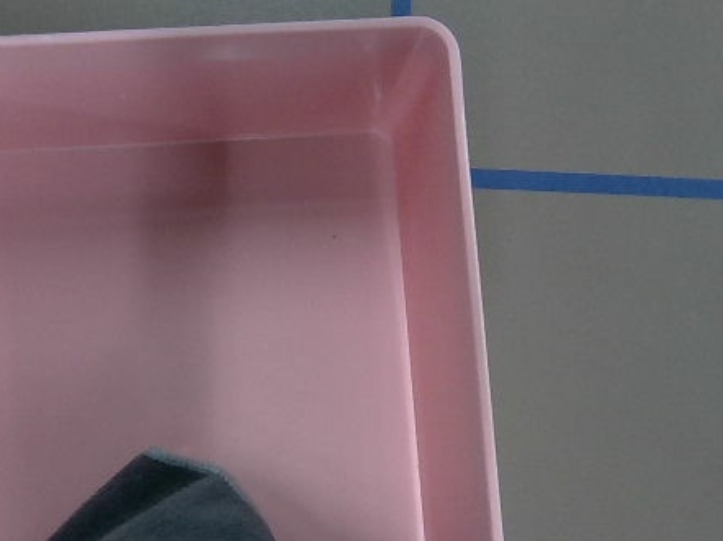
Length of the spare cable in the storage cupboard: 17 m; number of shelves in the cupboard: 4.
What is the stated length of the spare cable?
The spare cable is stated to be 17 m long.
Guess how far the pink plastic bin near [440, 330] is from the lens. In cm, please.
Somewhere near 32 centimetres.
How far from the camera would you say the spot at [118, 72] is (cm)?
It's roughly 30 centimetres from the lens.
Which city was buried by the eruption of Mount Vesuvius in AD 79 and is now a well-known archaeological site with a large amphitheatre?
The city was Pompeii.
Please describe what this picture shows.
The picture shows part of a pink bin seen from above, with a dark grey fabric-like item at the bottom edge of the view and a grey surface marked with blue lines beside the bin.
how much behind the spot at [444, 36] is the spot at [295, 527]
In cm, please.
Depth difference is 7 centimetres.
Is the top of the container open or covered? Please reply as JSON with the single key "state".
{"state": "open"}
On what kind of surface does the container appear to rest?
A grey surface with blue lines
